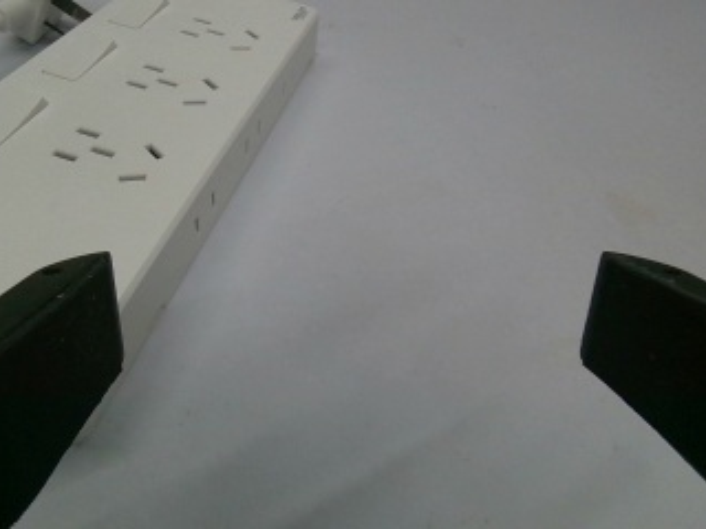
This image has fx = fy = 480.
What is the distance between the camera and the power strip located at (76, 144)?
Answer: 14.5 centimeters
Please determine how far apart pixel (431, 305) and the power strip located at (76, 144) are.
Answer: 12.6 centimeters
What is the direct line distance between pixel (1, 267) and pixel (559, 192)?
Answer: 20.7 centimeters
